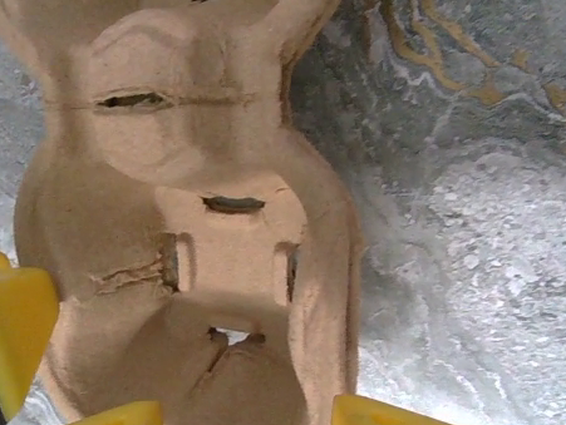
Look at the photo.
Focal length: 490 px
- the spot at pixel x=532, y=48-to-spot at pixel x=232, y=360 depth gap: 32 mm
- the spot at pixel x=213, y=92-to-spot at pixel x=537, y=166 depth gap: 21 mm
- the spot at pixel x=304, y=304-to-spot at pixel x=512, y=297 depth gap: 27 mm
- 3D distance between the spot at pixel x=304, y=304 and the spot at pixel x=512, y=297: 64 mm
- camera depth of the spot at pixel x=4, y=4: 127 mm
